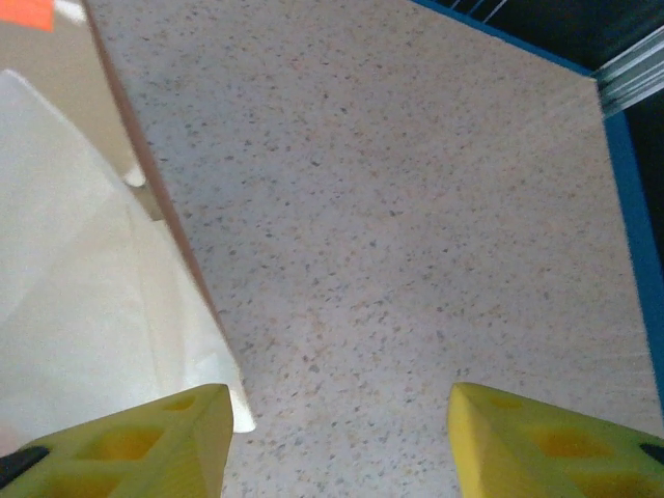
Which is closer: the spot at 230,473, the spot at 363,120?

the spot at 230,473

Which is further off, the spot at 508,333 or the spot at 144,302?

the spot at 508,333

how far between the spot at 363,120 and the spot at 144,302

0.173 m

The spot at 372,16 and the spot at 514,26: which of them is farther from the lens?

the spot at 514,26

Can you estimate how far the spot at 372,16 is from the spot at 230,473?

0.305 m

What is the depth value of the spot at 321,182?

0.241 m

